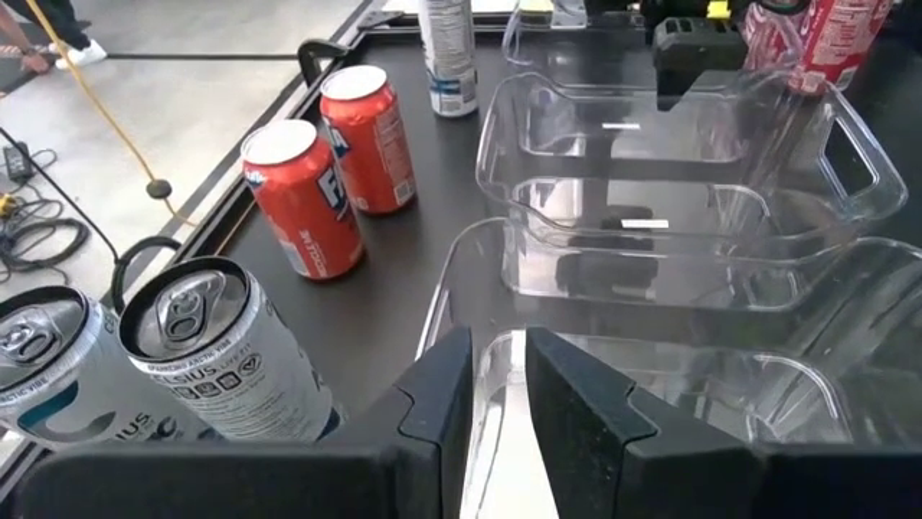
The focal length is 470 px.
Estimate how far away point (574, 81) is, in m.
0.600
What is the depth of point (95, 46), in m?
3.409
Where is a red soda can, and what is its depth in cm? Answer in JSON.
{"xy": [843, 22], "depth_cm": 46.1}
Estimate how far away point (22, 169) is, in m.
2.412
